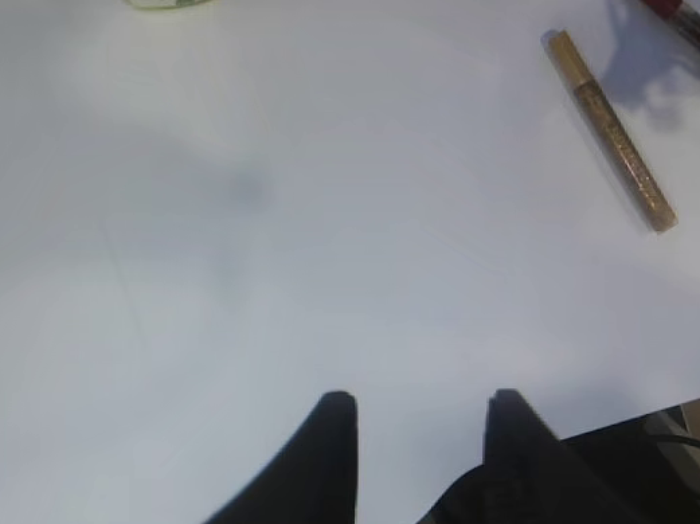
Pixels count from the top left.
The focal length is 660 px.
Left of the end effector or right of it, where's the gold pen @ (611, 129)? Right.
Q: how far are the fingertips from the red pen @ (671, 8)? About 13.7 in.
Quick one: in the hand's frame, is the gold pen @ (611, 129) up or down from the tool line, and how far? Up: 0.3 in.
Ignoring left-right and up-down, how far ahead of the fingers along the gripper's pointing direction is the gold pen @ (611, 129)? About 11.0 in.
